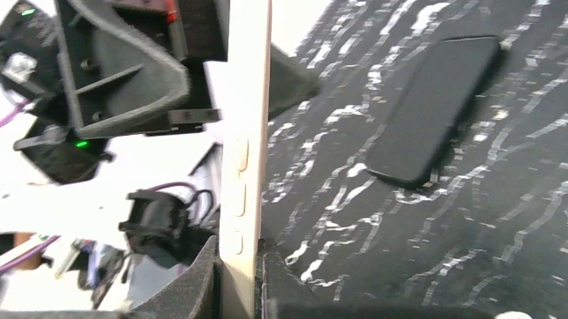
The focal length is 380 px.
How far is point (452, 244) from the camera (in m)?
0.289
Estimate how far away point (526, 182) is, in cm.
26.4
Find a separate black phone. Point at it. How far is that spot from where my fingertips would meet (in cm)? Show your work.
Where the fingertips would meet: at (242, 244), depth: about 14.9 cm
Separate black phone: at (403, 156), depth: about 35.2 cm
Ahead = object depth - fingertip depth = 35.2 - 14.9 = 20.3 cm
Right of the fingertips: about 13.8 cm
Down from the fingertips: about -5.7 cm
Distance = sqrt(ahead^2 + right^2 + down^2) = sqrt(20.3^2 + 13.8^2 + (-5.7)^2) = 25.2 cm
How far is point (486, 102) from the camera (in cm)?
31.7
